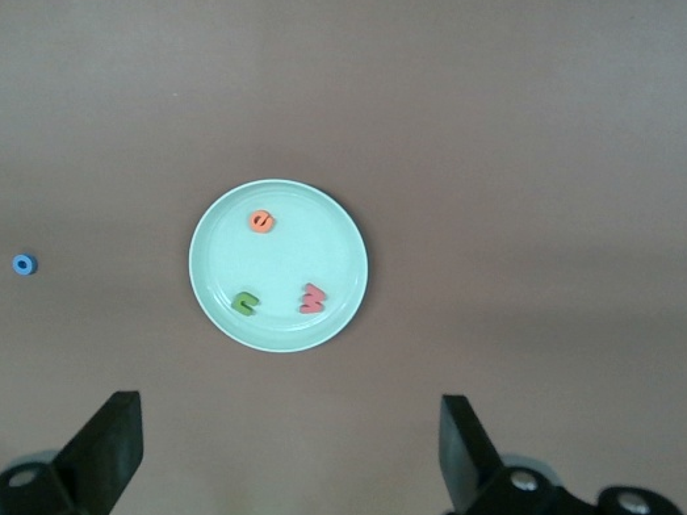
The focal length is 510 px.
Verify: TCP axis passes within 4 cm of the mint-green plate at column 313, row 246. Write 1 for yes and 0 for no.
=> 1
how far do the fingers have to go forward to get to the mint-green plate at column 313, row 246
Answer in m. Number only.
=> 0.409
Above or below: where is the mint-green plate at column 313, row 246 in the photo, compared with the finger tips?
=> above
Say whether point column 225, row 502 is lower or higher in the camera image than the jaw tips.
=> lower
